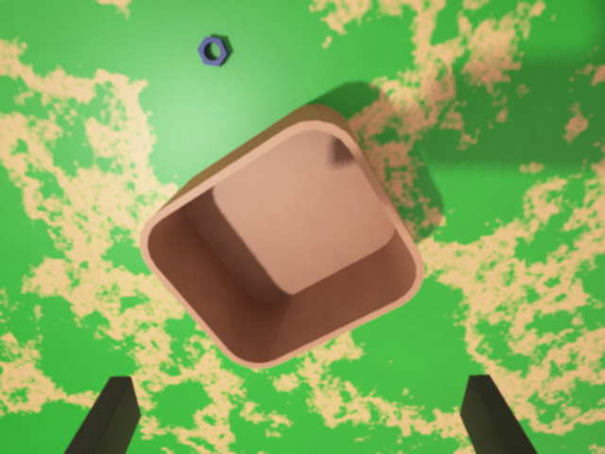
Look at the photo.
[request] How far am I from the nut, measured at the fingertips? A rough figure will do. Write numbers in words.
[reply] Twenty-one centimetres.
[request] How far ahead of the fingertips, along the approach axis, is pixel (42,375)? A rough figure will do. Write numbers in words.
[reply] Nineteen centimetres.
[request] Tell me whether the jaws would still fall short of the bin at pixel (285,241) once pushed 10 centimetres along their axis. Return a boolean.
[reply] True
